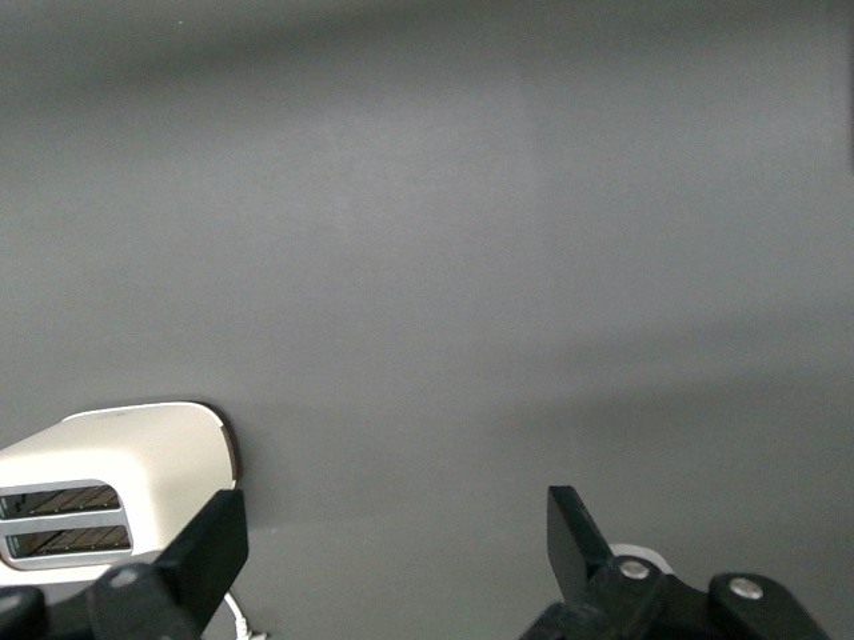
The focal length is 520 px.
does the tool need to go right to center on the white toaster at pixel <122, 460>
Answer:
no
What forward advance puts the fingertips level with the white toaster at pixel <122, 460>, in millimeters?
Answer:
308
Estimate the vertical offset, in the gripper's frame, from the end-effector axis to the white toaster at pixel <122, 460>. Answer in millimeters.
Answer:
91 down
